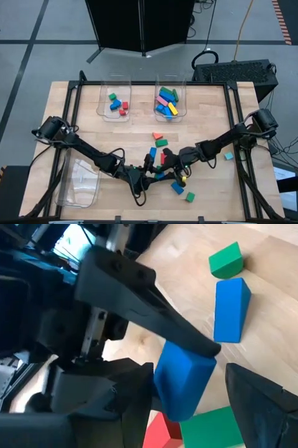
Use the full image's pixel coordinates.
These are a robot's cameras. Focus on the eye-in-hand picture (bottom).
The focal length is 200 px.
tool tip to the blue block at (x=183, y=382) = 1.5 centimetres
